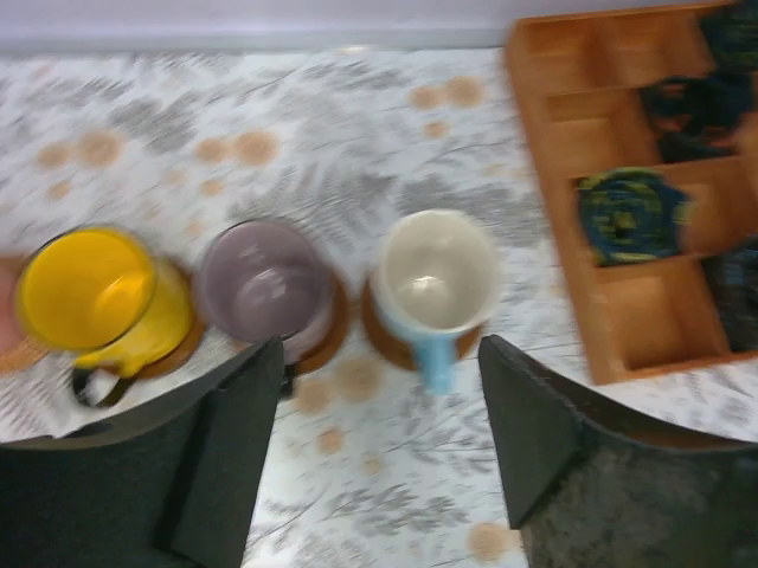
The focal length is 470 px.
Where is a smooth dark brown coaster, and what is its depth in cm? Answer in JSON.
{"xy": [391, 348], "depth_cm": 38.4}
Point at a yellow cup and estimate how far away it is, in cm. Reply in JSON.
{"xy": [96, 298], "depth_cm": 37.1}
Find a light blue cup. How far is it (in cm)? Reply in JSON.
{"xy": [435, 275], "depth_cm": 40.1}
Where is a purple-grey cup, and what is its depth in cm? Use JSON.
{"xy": [262, 284], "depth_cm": 38.7}
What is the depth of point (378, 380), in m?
0.385
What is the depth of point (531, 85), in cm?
42.5
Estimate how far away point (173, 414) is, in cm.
8.3
